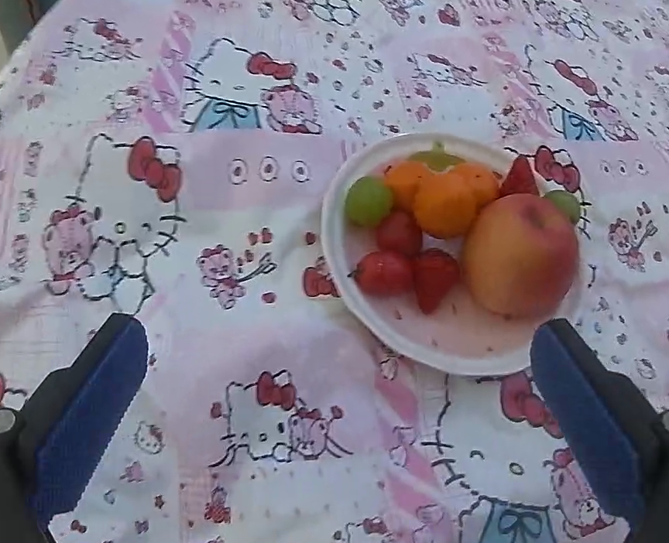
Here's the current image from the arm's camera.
- Estimate the distance from the camera to the surface at (430, 253). Reply in plain English.
- The depth of the surface at (430, 253) is 31.1 centimeters.
- Estimate the distance from the camera to the surface at (629, 231). Reply in plain English.
- The depth of the surface at (629, 231) is 35.6 centimeters.
- Estimate the distance from the camera to the surface at (338, 164). Reply in plain English.
- The depth of the surface at (338, 164) is 34.8 centimeters.
- Estimate the distance from the camera to the surface at (547, 240). Reply in plain English.
- The depth of the surface at (547, 240) is 27.4 centimeters.
- Estimate the distance from the camera to the surface at (59, 342). Reply in plain English.
- The depth of the surface at (59, 342) is 24.3 centimeters.
